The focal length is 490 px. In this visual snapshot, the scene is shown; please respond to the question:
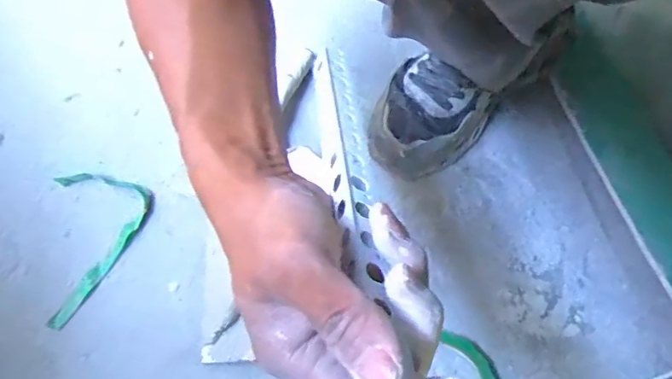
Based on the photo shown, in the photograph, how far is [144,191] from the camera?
52.0 cm

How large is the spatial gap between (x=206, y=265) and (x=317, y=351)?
31.3 centimetres

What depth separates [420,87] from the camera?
1.603 feet

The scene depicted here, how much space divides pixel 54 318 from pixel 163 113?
25.0cm

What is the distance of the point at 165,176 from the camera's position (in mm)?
526

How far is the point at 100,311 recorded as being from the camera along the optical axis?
480mm

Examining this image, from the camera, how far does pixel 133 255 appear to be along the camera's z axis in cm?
49.8

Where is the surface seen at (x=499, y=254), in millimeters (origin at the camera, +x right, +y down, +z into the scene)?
(161, 64, 480)

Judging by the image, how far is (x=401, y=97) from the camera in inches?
19.71

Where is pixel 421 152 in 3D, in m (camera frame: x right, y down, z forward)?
(0.087, -0.038, 0.496)

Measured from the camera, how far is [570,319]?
1.476 ft

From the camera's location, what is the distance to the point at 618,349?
0.443 metres

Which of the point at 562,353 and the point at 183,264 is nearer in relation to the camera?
the point at 562,353

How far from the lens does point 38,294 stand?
19.26 inches

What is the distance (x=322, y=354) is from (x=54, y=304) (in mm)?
404

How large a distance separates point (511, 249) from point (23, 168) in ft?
1.728

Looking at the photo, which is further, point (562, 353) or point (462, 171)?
point (462, 171)

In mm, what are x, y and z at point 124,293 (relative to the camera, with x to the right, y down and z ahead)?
(-211, 103, 485)

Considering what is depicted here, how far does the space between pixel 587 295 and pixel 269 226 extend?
0.384m

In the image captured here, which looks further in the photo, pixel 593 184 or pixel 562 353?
pixel 593 184

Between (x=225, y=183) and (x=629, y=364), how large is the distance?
0.412 metres
